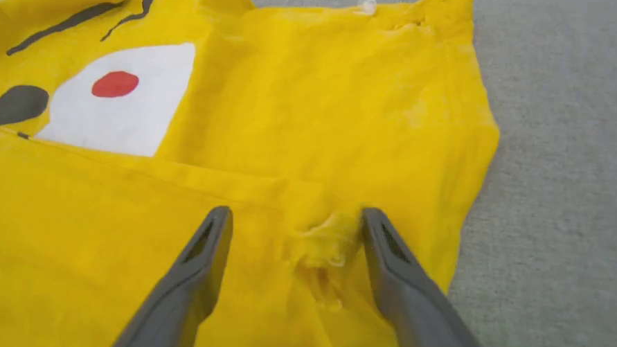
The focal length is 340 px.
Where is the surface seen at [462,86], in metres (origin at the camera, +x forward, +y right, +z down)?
(0.169, 0.076, -0.043)

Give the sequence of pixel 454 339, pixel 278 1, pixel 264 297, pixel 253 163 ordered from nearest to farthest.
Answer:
pixel 454 339, pixel 264 297, pixel 253 163, pixel 278 1

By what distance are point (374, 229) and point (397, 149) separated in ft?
0.185

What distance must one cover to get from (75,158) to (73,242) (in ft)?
0.127

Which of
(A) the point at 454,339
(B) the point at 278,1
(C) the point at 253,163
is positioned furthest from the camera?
(B) the point at 278,1

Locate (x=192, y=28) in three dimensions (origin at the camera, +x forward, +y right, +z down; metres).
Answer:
(0.187, -0.064, -0.080)

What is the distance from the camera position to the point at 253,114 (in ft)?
0.533

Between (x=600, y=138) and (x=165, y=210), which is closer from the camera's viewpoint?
(x=165, y=210)

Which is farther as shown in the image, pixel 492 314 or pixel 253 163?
pixel 253 163

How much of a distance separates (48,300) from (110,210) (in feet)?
0.119

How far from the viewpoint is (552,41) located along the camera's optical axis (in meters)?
0.203

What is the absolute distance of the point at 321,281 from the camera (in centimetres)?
11.2

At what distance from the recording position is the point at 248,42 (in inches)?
7.45

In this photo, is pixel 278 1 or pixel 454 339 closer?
pixel 454 339

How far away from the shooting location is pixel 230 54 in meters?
0.180

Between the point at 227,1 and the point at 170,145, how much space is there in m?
0.106

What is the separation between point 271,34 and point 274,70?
1.24 inches

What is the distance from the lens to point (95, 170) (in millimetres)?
138

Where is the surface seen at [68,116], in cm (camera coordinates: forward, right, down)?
(16.6, -12.0, -2.9)

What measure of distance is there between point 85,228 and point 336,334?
0.326 ft

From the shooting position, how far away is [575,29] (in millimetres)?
212

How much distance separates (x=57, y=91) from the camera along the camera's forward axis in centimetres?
17.8

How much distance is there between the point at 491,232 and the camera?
134 mm
